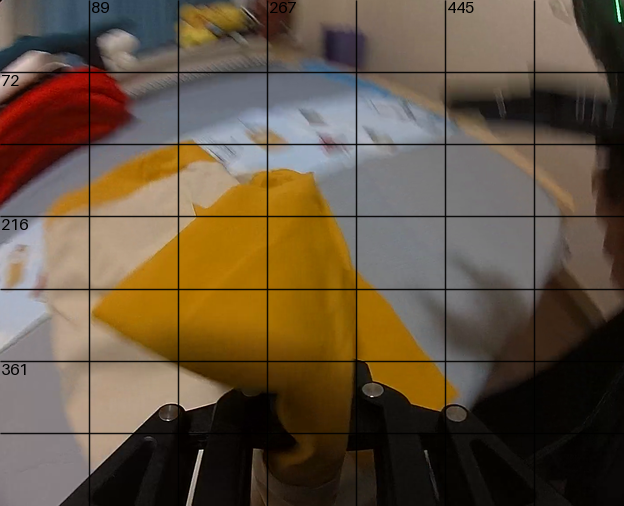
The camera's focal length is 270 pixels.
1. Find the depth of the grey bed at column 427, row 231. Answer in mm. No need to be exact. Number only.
400
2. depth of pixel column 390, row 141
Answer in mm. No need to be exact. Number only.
603
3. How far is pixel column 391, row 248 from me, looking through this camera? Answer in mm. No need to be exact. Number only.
370
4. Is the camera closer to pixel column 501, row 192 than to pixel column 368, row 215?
No.
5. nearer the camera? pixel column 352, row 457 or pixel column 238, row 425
pixel column 238, row 425
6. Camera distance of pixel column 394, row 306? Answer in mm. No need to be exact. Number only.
308
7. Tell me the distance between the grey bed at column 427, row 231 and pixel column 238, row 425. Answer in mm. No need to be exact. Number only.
401
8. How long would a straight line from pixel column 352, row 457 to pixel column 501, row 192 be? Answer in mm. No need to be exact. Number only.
598
